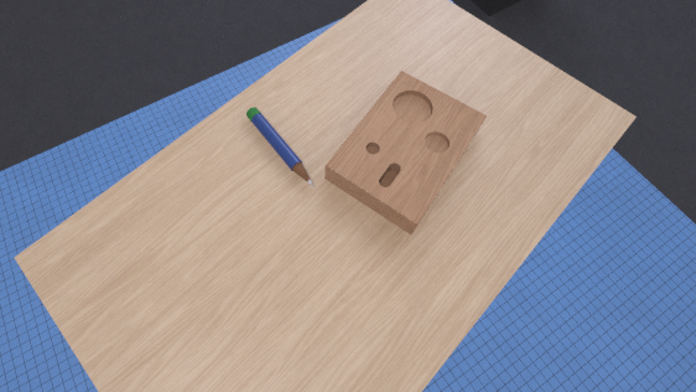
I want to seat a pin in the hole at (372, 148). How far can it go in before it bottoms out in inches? 0.4
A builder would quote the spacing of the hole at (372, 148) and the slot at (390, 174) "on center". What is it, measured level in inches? 1.4
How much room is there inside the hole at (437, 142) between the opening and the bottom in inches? 0.3
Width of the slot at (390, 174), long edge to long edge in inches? 0.5
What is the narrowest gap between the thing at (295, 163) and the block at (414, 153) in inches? 0.6
